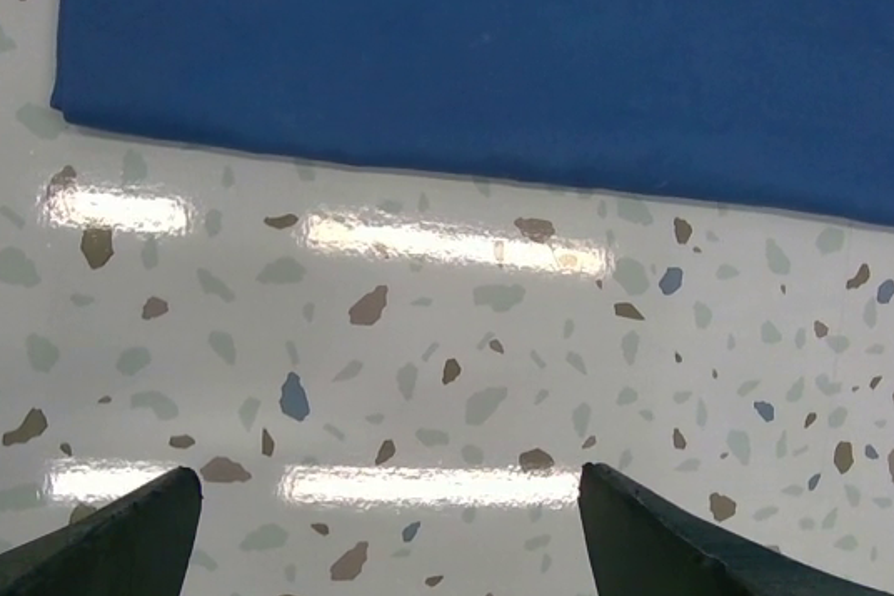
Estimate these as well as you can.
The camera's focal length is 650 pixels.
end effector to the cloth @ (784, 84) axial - 0.25m.
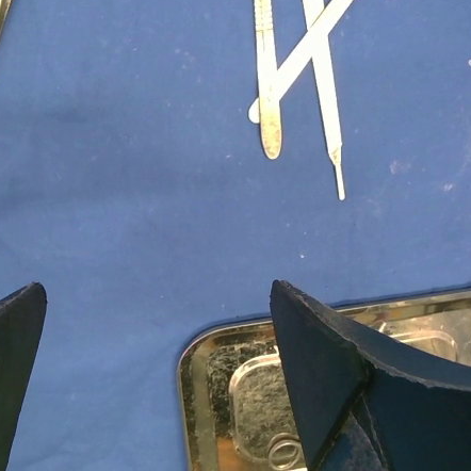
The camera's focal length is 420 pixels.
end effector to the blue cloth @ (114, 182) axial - 0.10m.
